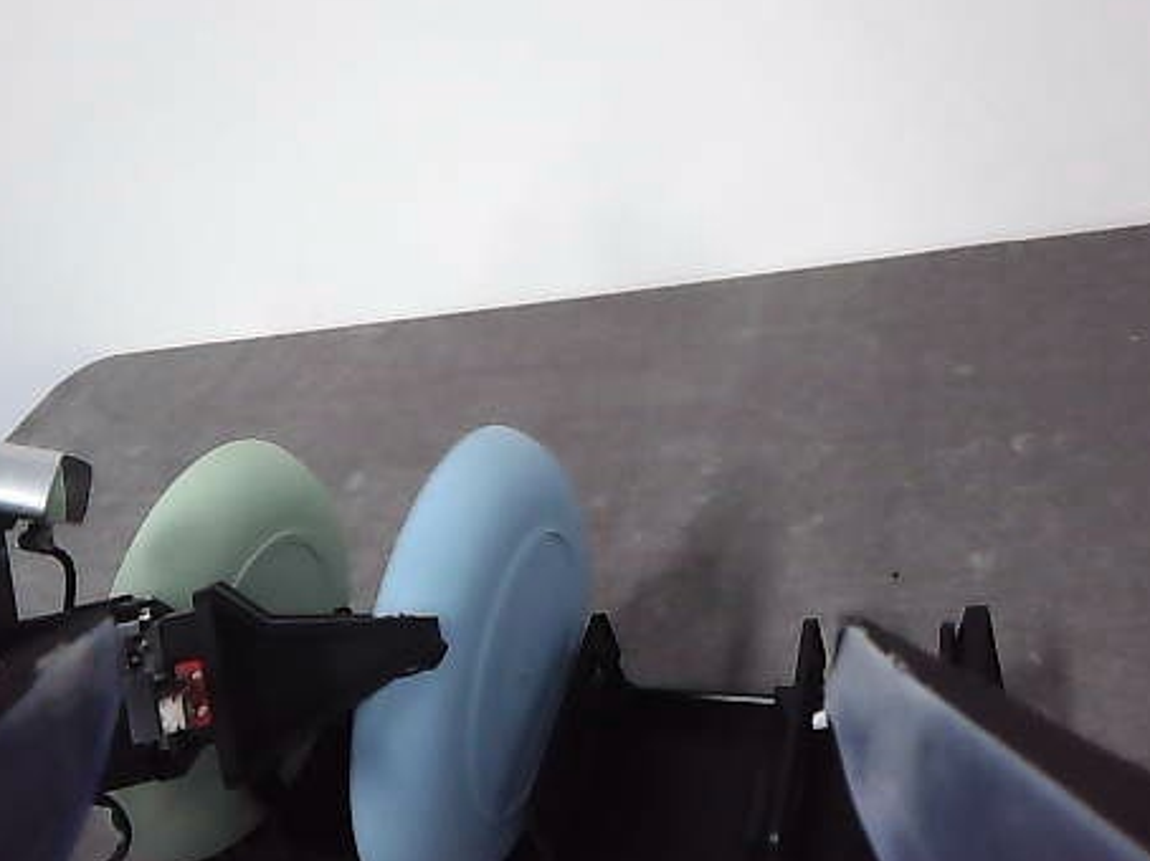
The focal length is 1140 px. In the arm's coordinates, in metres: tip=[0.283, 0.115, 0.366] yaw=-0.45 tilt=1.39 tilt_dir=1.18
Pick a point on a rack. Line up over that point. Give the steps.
Rack: pixel (710, 831)
Spot straight below the gripper: below the image
Offset right in the image ≈ 0.000 m
Offset up in the image ≈ 0.225 m
Image right, in the arm's axes = (cos(yaw), sin(yaw)) = (cos(-0.45), sin(-0.45)) = (0.900, -0.435)
Image up, in the arm's axes = (-sin(yaw), cos(yaw)) = (0.435, 0.900)
Move = offset right × image right + offset up × image up = 0.000 × (0.900, -0.435) + 0.225 × (0.435, 0.900) = (0.098, 0.203) m
Target = tip + move = (0.283, 0.115) + (0.098, 0.203) = (0.381, 0.318) m
Distance to move = √(0.098² + 0.203²) = 0.225 m
Lined up before the move (within 0.02 m)? 0.225 ≥ 0.02, so no
